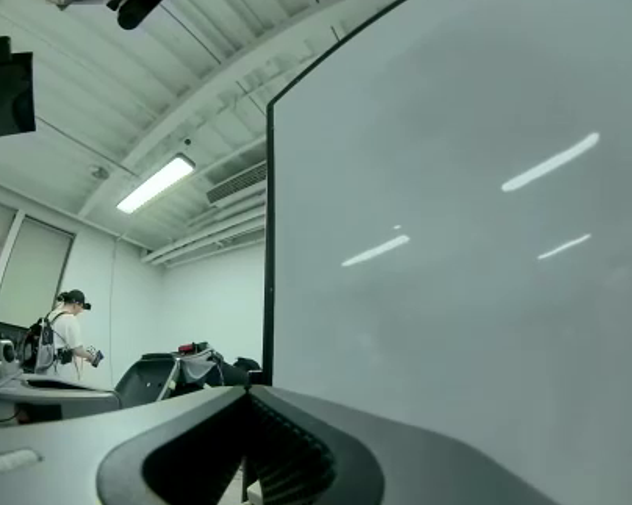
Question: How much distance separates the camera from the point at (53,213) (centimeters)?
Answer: Approximately 196.1 cm.

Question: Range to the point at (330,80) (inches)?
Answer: 15.3 in.

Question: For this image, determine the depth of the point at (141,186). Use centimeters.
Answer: Around 174.6 cm.

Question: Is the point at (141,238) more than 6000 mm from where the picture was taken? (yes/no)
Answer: no

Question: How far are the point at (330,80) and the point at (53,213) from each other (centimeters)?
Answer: approx 386.8 cm

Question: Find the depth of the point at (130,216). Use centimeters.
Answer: I'd say 249.1 cm.

